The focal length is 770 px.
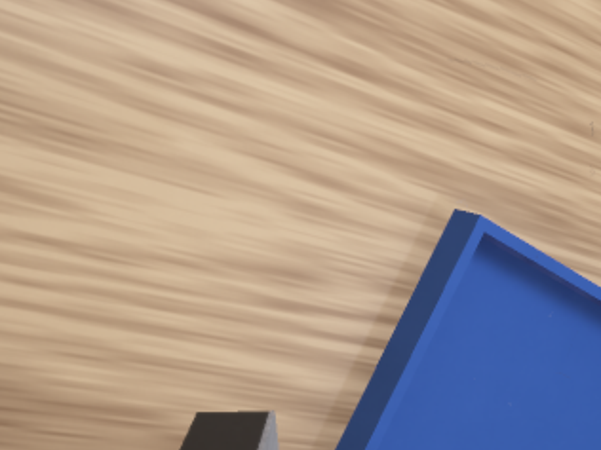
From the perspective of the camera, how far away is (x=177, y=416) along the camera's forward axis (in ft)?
0.704

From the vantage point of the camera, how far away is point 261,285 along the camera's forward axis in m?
0.217

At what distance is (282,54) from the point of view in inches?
8.27

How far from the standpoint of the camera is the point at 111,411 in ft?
0.683

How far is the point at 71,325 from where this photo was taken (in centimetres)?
20.2

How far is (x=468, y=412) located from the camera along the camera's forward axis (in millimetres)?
244
